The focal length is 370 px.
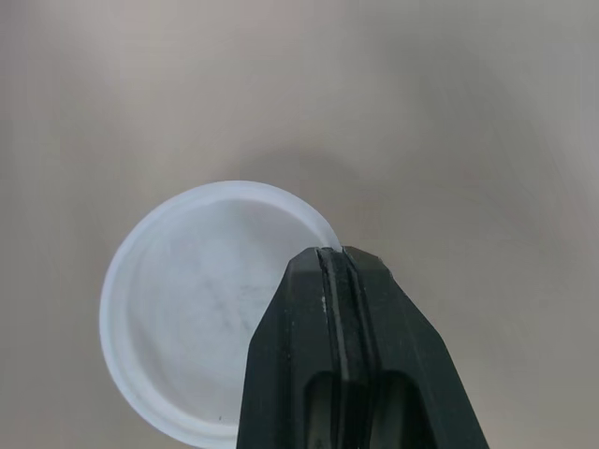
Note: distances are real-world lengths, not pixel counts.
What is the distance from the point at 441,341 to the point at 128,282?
0.081 metres

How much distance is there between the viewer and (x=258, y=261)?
0.109 metres

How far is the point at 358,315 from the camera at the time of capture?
0.210 ft

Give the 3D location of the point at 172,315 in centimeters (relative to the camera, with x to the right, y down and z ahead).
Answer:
(-3.7, 2.6, 10.5)

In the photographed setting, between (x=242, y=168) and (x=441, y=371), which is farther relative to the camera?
(x=242, y=168)

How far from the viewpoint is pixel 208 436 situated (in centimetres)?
9.3

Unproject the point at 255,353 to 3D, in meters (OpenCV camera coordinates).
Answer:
(-0.008, 0.022, 0.061)

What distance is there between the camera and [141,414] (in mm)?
89

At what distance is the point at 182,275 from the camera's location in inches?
4.22

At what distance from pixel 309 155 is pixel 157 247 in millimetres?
59

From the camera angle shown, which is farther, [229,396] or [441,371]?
[229,396]

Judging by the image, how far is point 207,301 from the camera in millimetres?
108

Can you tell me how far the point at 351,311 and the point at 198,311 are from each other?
2.28 inches

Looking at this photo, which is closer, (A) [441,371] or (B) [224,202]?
(A) [441,371]

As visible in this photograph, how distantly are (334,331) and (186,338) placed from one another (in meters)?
0.060

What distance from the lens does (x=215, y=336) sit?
0.106 meters

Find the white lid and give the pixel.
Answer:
(187, 300)

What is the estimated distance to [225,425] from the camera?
0.311ft
